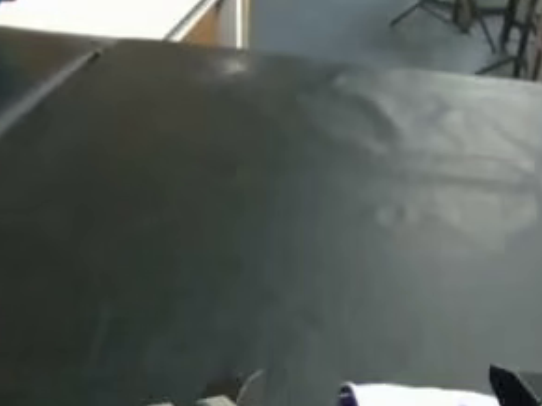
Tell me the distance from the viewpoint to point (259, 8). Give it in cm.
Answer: Approx. 350.1 centimetres
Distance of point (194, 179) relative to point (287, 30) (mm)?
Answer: Approx. 2930 millimetres
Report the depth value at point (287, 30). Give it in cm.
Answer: Approx. 319.3 centimetres
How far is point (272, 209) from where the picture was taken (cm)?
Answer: Approx. 36.9 centimetres
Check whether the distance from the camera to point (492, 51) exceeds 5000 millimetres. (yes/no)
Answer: No
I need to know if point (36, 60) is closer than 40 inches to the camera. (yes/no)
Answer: Yes
